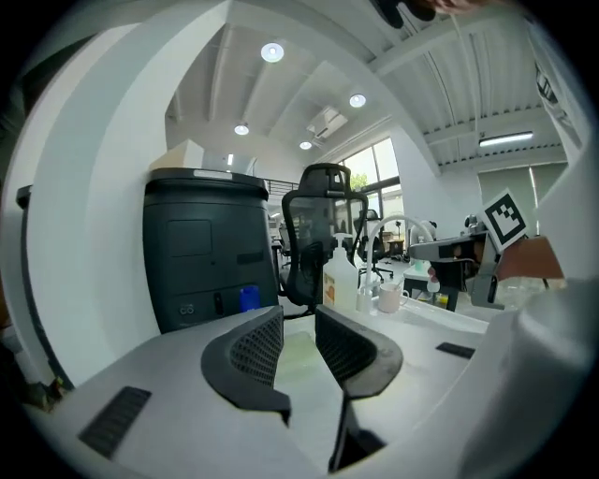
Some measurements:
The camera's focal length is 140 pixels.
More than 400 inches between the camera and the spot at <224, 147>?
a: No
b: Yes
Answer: a
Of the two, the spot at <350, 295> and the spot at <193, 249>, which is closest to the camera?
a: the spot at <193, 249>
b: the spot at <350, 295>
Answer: b
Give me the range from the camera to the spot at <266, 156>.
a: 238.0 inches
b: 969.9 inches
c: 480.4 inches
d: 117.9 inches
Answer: a
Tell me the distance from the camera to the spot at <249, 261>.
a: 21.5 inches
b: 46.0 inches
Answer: a
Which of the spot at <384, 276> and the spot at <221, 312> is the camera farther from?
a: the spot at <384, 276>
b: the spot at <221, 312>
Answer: a
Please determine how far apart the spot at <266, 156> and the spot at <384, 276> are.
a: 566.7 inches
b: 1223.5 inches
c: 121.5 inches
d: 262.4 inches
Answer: d
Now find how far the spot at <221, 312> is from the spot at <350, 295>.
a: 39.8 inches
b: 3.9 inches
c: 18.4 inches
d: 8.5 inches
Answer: c
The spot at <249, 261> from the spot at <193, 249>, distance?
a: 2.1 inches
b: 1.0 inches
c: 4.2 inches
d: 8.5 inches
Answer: d
